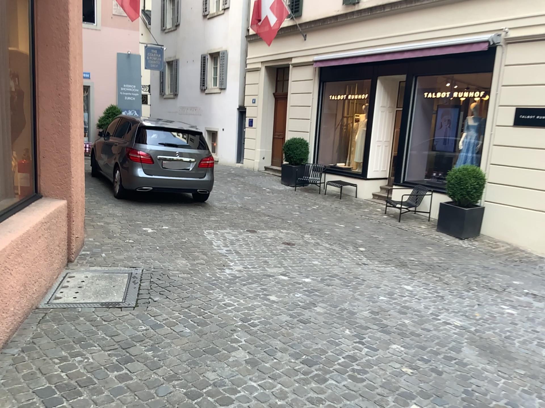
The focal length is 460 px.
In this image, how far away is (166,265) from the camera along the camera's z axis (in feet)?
15.5

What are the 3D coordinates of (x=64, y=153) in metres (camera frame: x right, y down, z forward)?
(-1.98, -0.50, 4.42)

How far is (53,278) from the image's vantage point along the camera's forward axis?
13.0 ft

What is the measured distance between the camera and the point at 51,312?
3379mm

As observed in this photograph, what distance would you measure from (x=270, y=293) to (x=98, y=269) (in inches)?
66.5

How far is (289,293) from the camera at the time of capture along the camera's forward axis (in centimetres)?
434

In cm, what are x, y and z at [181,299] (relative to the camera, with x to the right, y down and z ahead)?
(-73, 81, 384)

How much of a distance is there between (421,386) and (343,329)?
0.86 m

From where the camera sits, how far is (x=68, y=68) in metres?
4.28

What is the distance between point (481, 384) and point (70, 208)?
3910 mm

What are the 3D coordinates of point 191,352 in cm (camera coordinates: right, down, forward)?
(-49, 96, 294)

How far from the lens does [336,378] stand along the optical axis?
9.27 feet

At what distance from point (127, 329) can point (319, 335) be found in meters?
1.39

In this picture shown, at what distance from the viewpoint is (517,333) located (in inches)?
163

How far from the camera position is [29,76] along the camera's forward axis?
4250 mm

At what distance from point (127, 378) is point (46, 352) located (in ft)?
1.92

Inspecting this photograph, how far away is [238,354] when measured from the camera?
2965 millimetres
